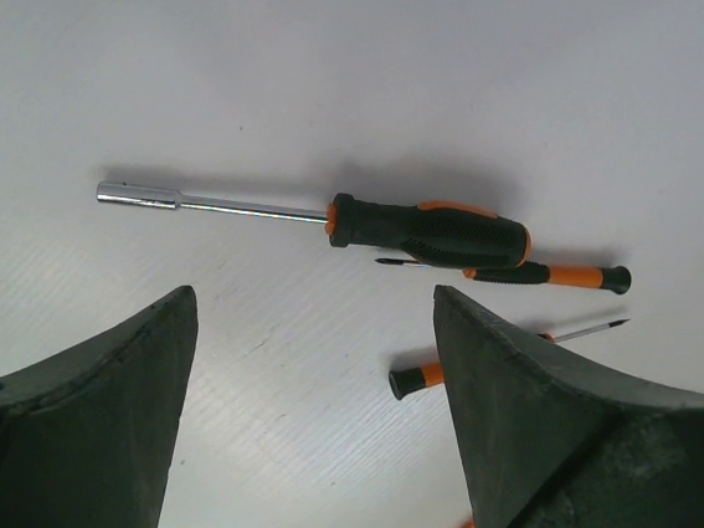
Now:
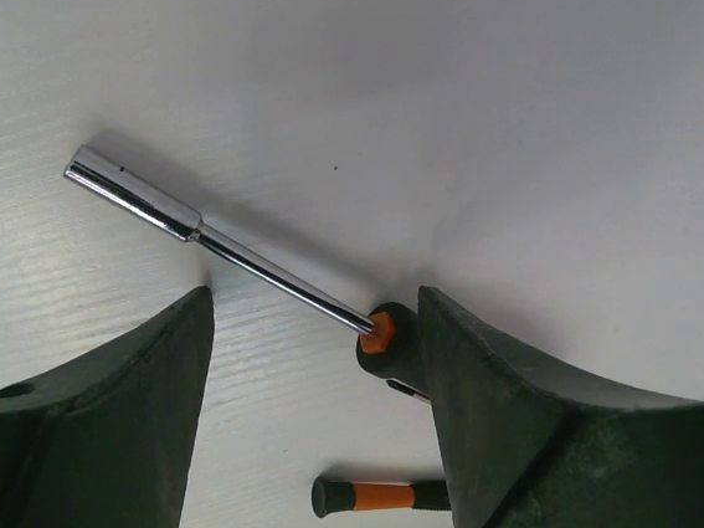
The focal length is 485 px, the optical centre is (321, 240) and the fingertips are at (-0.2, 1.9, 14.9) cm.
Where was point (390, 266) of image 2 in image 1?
[317, 173]
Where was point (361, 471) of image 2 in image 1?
[422, 355]
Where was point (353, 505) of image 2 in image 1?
[423, 382]
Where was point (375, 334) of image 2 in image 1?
[329, 219]
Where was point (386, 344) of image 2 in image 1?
[335, 220]
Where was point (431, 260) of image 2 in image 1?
[346, 154]
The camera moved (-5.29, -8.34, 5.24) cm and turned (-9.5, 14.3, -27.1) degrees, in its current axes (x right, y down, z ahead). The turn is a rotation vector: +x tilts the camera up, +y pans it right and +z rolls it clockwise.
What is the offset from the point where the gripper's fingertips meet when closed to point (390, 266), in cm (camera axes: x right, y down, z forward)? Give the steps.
Match in image 1: (317, 173)
Lens distortion: small
Corrected for the turn = (317, 173) rotated by (9.5, -14.3, 27.1) degrees = (248, 65)
Disparity in y = 65 - 266 = -201 px
Pixels from centre = 65 - 240 = -175 px
Depth = (focal length * move down - pixels from centre * move ahead) / disparity = (485 * (-8.34) - (-175) * 5.24) / (-201) = (-4044.9 - (-917)) / (-201) = -3127.9 / (-201) = 15.6 cm
Right of the camera = (x - centre x) * depth / focal length = (390 - 321) * 15.6 / 485 = 2.2 cm
Down from the camera = (y - centre y) * depth / focal length = (266 - 240) * 15.6 / 485 = 0.8 cm
Offset = (right, down, depth) - fingertips = (2.2, 0.8, 15.6) - (-0.2, 1.9, 14.9) = (2.4, -1.1, 0.7) cm
Is that point where the fingertips would close? maybe
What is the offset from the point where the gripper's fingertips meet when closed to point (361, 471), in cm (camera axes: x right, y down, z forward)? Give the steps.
Match in image 1: (422, 355)
Lens distortion: small
Corrected for the turn = (422, 355) rotated by (9.5, -14.3, 27.1) degrees = (260, 279)
Disparity in y = 279 - 471 = -192 px
Pixels from centre = 279 - 240 = 39 px
Depth = (focal length * move down - pixels from centre * move ahead) / disparity = (485 * (-8.34) - 39 * 5.24) / (-192) = (-4044.9 - 204.36) / (-192) = -4249.26 / (-192) = 22.1 cm
Right of the camera = (x - centre x) * depth / focal length = (361 - 321) * 22.1 / 485 = 1.8 cm
Down from the camera = (y - centre y) * depth / focal length = (471 - 240) * 22.1 / 485 = 10.5 cm
Offset = (right, down, depth) - fingertips = (1.8, 10.5, 22.1) - (-0.2, 1.9, 14.9) = (2.0, 8.6, 7.2) cm
Is that point where the fingertips would close? no
